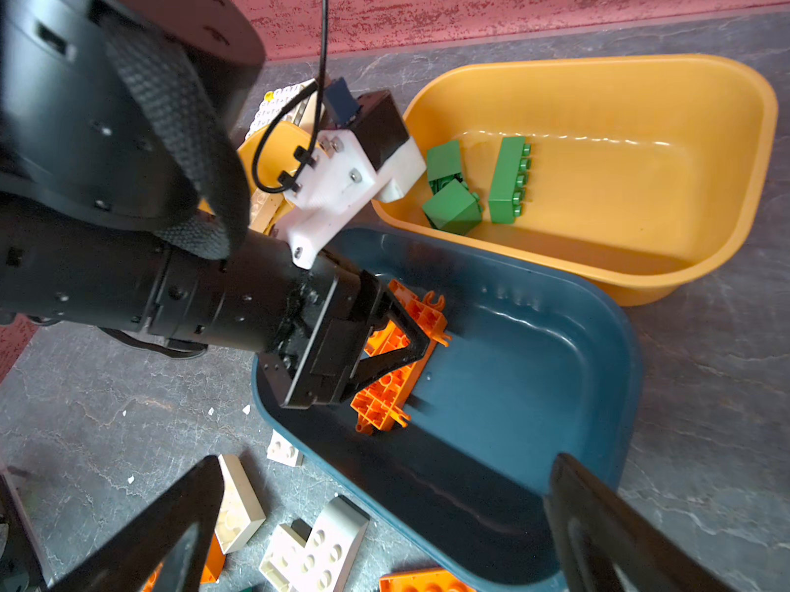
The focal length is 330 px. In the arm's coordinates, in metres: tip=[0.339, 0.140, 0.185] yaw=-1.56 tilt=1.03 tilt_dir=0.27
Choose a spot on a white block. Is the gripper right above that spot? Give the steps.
White block: at (242, 516)
Going straight down, the gripper lands at: (475, 486)
Error right in the image ≈ -0.189 m
Error up in the image ≈ -0.022 m
Image right, in the arm's axes = (cos(yaw), sin(yaw)) = (cos(-1.56), sin(-1.56)) = (0.011, -1.000)
Image up, in the arm's axes = (-sin(yaw), cos(yaw)) = (1.000, 0.011)
Move = error right * image right + error up * image up = -0.189 * (0.011, -1.000) + (-0.022) * (1.000, 0.011) = (-0.024, 0.189) m
New position = tip + move = (0.339, 0.140) + (-0.024, 0.189) = (0.315, 0.329) m
Distance to move = sqrt((-0.024)^2 + 0.189^2) = 0.191 m
Lined up (within 0.02 m)? 0.191 >= 0.02, so no
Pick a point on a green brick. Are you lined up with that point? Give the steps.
Green brick: at (508, 186)
Going straight down, the gripper lands at: (475, 486)
Error right in the image ≈ 0.059 m
Error up in the image ≈ 0.201 m
Image right, in the arm's axes = (cos(yaw), sin(yaw)) = (cos(-1.56), sin(-1.56)) = (0.011, -1.000)
Image up, in the arm's axes = (-sin(yaw), cos(yaw)) = (1.000, 0.011)
Move = error right * image right + error up * image up = 0.059 * (0.011, -1.000) + 0.201 * (1.000, 0.011) = (0.202, -0.057) m
New position = tip + move = (0.339, 0.140) + (0.202, -0.057) = (0.541, 0.083) m
Distance to move = sqrt(0.202^2 + (-0.057)^2) = 0.210 m
Lined up (within 0.02 m)? 0.210 >= 0.02, so no
